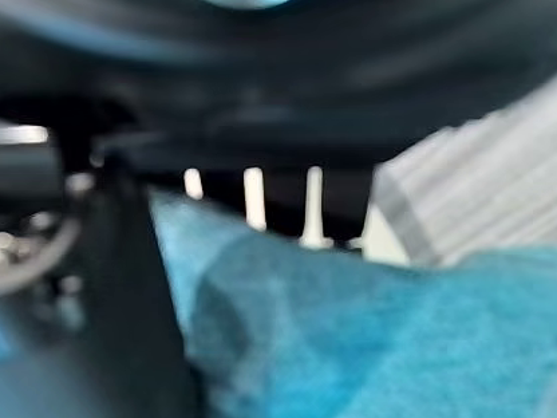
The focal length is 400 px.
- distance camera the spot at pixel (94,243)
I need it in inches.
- Around 2.6 inches.
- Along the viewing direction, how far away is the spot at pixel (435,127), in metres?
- 0.070 metres, roughly.
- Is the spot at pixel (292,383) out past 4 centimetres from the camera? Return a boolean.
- True
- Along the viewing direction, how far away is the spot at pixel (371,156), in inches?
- About 3.0 inches from the camera.
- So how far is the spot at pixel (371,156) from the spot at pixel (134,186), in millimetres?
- About 44 millimetres.
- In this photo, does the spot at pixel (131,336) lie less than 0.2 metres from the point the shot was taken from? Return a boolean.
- True
